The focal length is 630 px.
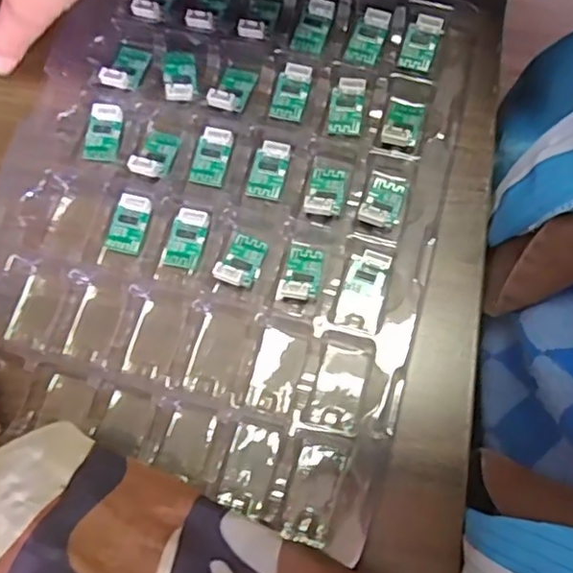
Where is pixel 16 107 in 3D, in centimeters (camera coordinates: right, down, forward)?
(-14.2, -9.5, 33.8)

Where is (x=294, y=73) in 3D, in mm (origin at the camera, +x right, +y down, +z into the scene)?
(4, -111, 324)

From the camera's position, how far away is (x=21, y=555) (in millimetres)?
207

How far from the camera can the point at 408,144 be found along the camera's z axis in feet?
1.012

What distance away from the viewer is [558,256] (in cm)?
23.2

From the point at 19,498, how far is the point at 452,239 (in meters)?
0.212

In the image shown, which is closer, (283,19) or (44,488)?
(44,488)

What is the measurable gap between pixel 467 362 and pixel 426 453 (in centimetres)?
4.6

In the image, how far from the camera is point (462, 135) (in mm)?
318

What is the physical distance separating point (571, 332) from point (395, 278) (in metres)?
0.084

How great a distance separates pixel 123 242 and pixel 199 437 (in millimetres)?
102

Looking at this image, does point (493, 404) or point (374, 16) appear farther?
point (374, 16)

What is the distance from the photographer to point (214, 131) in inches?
12.46

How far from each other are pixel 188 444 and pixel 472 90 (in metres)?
0.228

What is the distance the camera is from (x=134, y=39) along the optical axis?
342 millimetres

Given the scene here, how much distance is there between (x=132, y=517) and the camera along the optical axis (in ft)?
0.741

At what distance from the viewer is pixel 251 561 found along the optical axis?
0.233 meters

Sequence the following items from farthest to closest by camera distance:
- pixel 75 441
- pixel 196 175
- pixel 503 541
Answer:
pixel 196 175 > pixel 75 441 > pixel 503 541

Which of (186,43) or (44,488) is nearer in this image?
(44,488)

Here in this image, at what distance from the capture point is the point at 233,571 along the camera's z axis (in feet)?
0.748

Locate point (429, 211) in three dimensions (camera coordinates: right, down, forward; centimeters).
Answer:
(6.9, -3.6, 29.8)

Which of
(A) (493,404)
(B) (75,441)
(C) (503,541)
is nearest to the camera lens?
(C) (503,541)

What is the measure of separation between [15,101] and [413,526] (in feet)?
0.958
